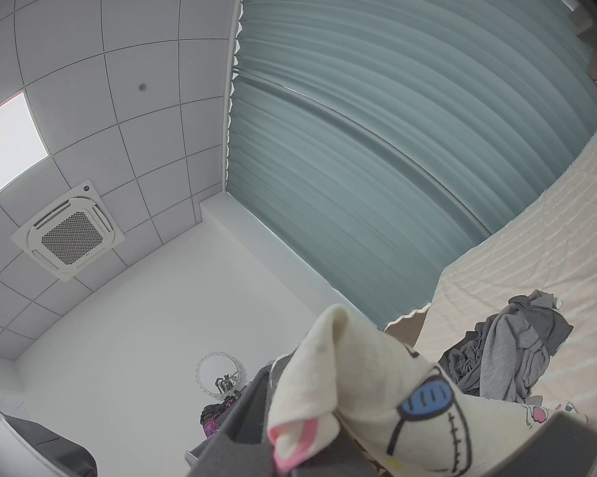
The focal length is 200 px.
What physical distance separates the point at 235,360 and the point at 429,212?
2315 millimetres

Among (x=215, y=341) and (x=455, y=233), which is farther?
(x=215, y=341)

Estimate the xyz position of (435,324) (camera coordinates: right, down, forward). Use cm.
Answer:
(67.0, 39.3, 82.2)

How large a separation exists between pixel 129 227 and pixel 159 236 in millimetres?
545

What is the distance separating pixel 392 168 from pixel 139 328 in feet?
9.75

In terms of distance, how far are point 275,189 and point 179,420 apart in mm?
2744

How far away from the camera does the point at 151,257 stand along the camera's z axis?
2338mm

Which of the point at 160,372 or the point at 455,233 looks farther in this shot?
the point at 160,372

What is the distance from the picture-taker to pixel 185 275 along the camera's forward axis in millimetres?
2336

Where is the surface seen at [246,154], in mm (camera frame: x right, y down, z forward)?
(-576, -982, 2216)

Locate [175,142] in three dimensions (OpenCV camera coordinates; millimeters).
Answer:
(-1233, -1030, 1765)

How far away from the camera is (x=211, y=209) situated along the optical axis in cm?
263.8

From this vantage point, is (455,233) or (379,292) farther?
(379,292)

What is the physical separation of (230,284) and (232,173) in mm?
1485

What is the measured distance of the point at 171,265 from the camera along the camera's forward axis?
2365 mm

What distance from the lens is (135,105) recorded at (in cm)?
118.8

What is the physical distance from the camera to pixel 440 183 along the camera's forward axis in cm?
117.2

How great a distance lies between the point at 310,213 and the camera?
2077 mm

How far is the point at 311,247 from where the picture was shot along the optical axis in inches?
91.81

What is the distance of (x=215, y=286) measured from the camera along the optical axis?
2366 mm

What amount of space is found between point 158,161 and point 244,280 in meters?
1.73
